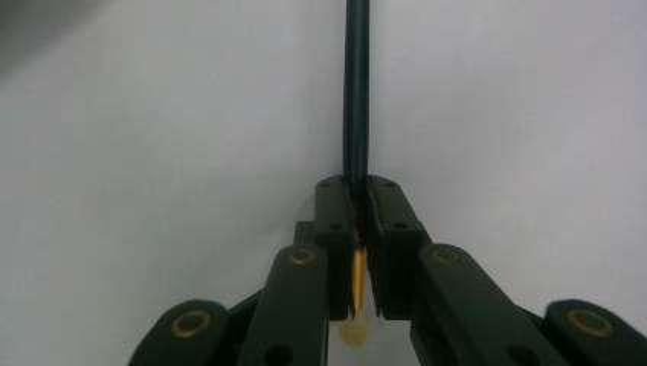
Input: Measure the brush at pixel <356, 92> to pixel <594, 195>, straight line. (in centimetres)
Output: The distance is about 11.2 centimetres.
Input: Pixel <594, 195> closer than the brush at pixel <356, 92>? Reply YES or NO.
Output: NO
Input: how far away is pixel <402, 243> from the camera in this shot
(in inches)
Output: 2.9 inches.
